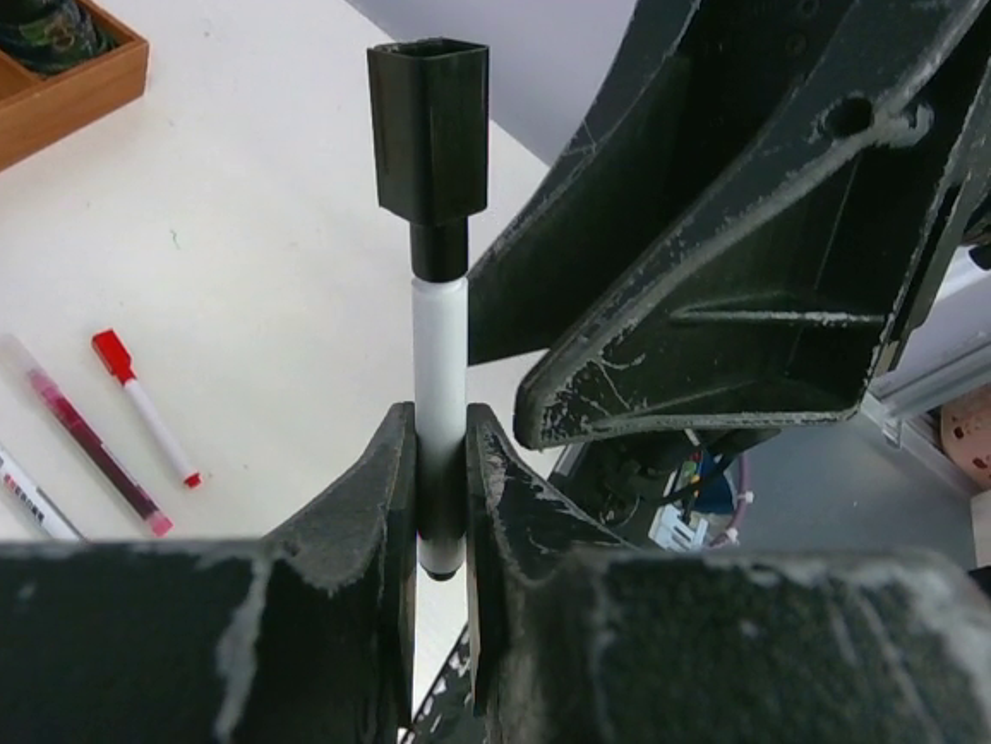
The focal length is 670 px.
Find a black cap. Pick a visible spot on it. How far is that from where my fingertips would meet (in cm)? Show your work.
Where the fingertips would meet: pixel (442, 418), depth: about 14.9 cm
Black cap: pixel (429, 84), depth: about 8.4 cm
Forward = object depth - fingertip depth = 8.4 - 14.9 = -6.5 cm
Right of the fingertips: about -0.1 cm
Down from the fingertips: about -5.0 cm
Straight-line distance = sqrt(forward^2 + right^2 + down^2) = sqrt((-6.5)^2 + (-0.1)^2 + (-5.0)^2) = 8.2 cm
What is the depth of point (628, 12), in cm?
64.9
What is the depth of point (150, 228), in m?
0.449
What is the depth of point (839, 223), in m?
0.138
